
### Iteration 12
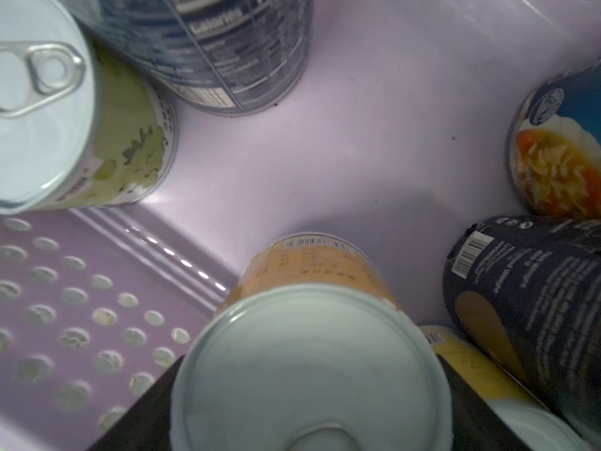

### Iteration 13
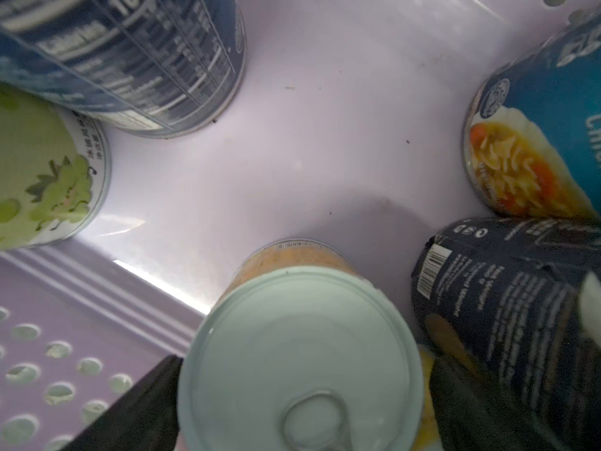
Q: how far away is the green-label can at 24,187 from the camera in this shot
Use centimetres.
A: Approximately 9.3 centimeters.
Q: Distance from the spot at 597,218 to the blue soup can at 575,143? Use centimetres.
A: Approximately 2.4 centimeters.
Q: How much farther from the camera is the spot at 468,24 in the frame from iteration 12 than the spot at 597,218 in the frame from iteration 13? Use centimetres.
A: 5.7 centimeters.
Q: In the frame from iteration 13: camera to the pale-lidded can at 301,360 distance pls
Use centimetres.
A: Approximately 8.1 centimeters.
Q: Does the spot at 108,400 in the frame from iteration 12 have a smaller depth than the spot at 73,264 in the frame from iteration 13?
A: Yes.
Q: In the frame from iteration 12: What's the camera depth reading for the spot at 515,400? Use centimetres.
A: Approximately 10.4 centimeters.
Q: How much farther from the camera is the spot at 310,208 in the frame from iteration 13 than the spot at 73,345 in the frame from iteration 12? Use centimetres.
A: 4.4 centimeters.
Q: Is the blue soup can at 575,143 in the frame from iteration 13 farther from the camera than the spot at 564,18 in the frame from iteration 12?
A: No.
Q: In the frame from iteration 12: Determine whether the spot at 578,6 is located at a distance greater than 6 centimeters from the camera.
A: Yes.
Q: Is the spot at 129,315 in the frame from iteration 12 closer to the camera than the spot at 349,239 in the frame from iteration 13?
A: Yes.
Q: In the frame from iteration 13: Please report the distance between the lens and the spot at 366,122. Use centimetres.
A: Approximately 14.1 centimeters.
